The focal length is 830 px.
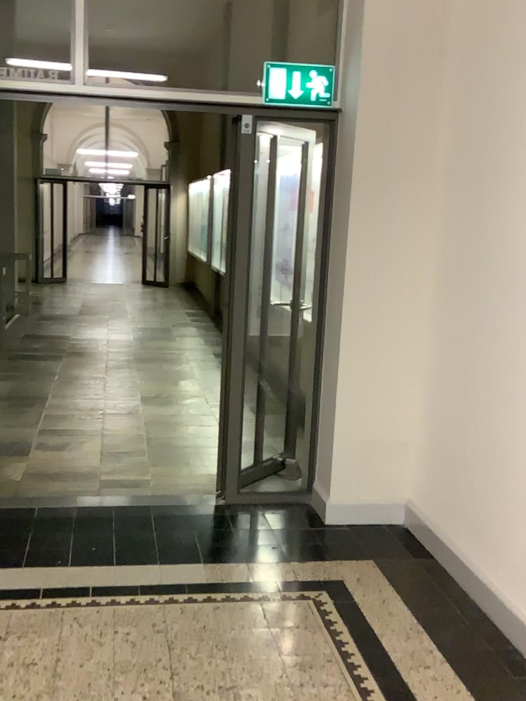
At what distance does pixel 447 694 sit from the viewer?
2846mm

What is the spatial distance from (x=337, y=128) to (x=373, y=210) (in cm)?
44

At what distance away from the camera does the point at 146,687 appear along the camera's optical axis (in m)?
2.79

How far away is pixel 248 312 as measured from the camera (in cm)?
439

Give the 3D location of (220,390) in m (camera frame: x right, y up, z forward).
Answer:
(-0.23, -0.22, 4.55)

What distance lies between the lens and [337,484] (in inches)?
171

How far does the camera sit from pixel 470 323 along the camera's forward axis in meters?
3.78

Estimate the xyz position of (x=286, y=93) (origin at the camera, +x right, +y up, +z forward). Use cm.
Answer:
(12, 133, 427)

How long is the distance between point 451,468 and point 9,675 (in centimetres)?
218

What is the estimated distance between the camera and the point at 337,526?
4.30 metres

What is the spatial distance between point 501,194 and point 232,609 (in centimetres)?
203

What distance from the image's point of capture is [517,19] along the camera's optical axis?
332 cm

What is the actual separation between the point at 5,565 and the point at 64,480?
3.79ft

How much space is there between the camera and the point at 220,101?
13.8ft

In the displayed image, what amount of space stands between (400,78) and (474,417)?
1682 millimetres

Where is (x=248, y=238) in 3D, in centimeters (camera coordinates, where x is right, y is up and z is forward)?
(-8, 59, 433)

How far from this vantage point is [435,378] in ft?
13.9

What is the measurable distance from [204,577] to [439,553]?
1151 mm
